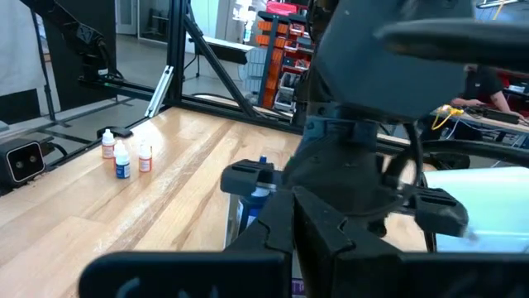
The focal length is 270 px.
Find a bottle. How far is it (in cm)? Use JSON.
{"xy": [107, 141], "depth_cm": 43.3}
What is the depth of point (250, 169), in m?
0.24
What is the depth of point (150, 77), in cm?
315.9
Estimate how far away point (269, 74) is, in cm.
259.0
